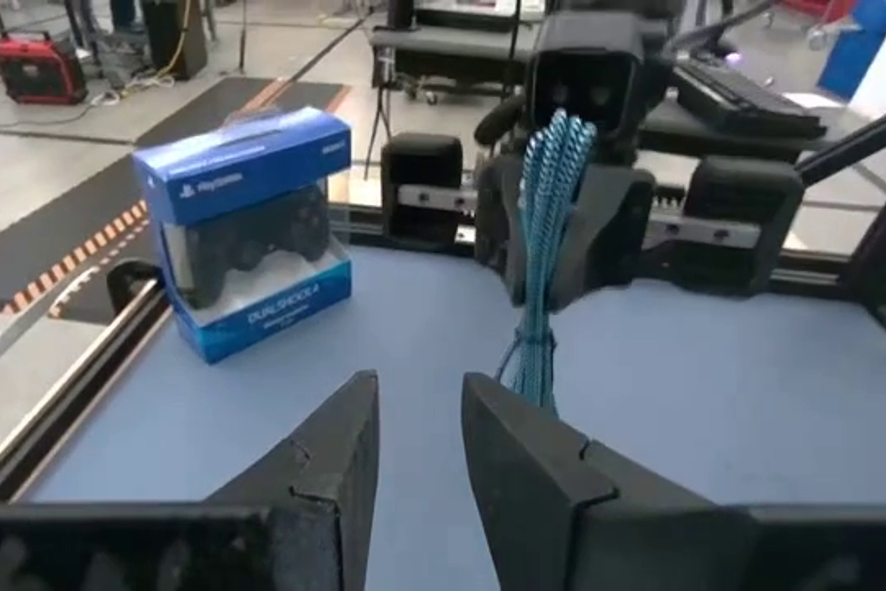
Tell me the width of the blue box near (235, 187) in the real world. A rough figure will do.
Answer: 169 mm.
